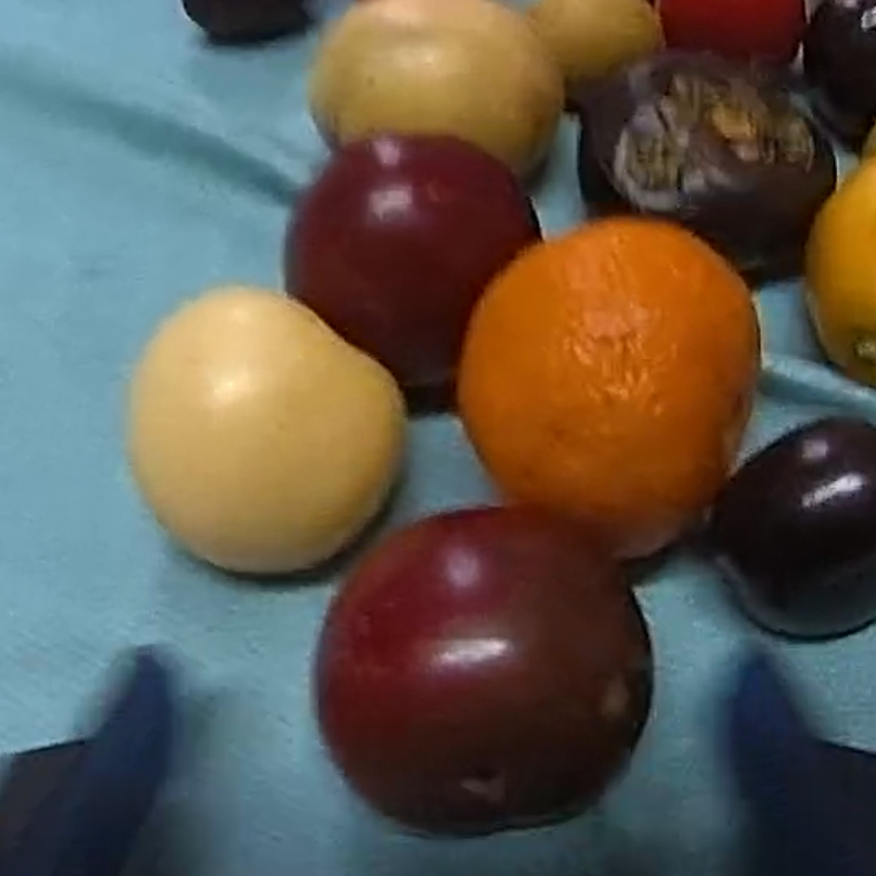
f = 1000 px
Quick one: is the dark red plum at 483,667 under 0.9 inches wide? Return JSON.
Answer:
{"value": false}
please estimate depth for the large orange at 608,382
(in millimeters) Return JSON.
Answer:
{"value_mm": 118}
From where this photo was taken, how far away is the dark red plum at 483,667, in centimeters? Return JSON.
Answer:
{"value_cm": 10}
